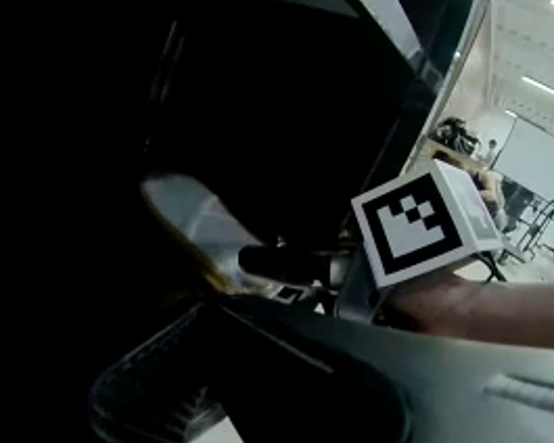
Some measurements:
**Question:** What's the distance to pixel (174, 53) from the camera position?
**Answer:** 20.1 inches

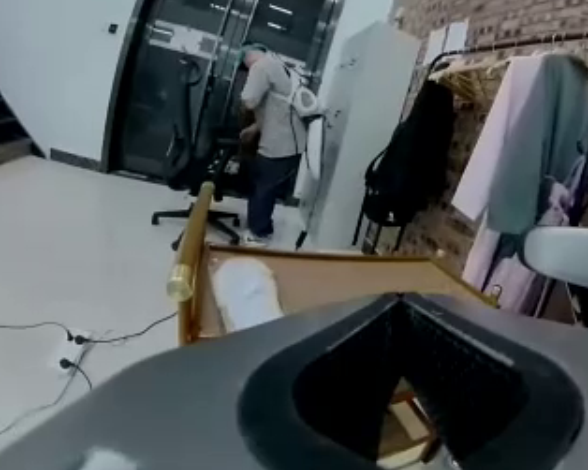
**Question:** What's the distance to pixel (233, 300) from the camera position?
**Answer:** 18.8 inches

